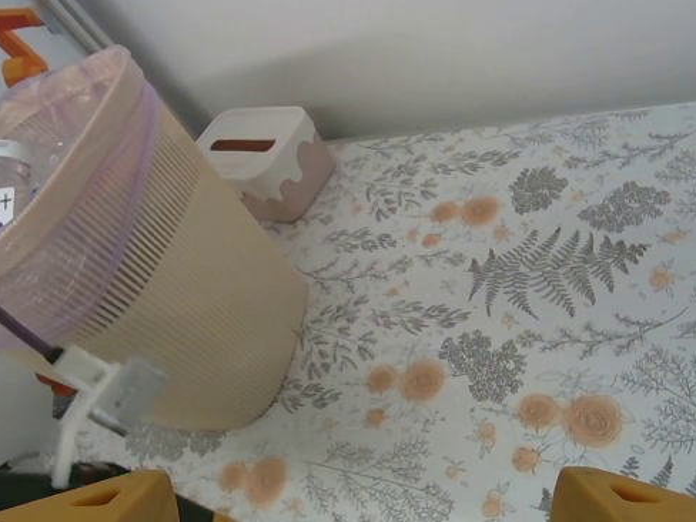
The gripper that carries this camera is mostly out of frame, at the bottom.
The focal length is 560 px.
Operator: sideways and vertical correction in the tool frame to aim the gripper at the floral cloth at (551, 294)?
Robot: 165 mm to the right / 145 mm down.
